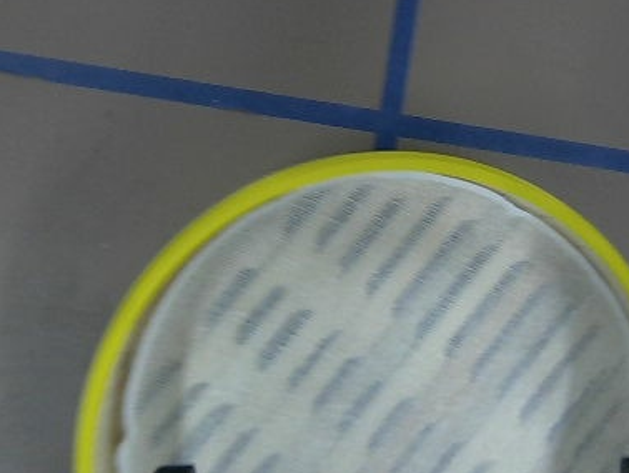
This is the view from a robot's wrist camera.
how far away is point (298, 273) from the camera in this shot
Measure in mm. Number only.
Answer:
311
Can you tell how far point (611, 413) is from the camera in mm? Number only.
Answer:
315
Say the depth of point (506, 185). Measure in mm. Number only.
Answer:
297
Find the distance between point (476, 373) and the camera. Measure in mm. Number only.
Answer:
315
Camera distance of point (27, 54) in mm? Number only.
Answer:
332
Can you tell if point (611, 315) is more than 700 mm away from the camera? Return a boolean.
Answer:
false
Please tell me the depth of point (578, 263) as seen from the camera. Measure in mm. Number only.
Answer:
305
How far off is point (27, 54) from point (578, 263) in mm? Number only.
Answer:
247
